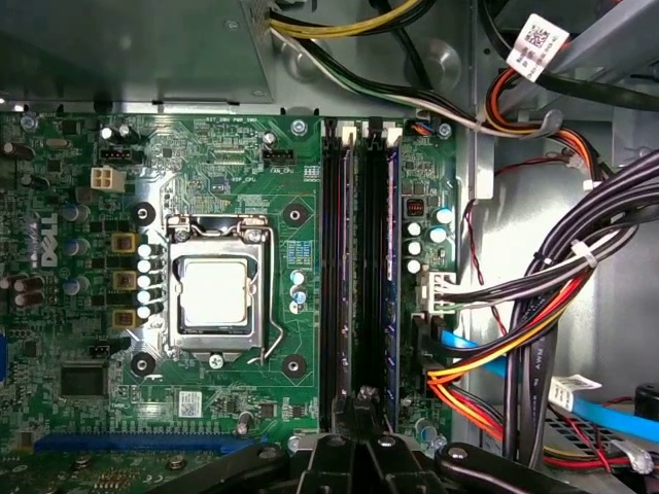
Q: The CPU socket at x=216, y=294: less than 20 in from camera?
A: Yep.
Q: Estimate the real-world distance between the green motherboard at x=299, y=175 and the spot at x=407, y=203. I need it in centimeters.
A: The distance is about 5.5 cm.
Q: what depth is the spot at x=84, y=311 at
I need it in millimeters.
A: Approximately 201 mm.
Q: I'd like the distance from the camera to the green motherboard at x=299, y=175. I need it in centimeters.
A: 20.3 cm or so.
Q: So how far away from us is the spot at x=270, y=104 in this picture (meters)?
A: Approximately 0.211 m.
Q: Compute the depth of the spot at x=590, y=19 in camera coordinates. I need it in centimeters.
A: Roughly 19.5 cm from the viewpoint.
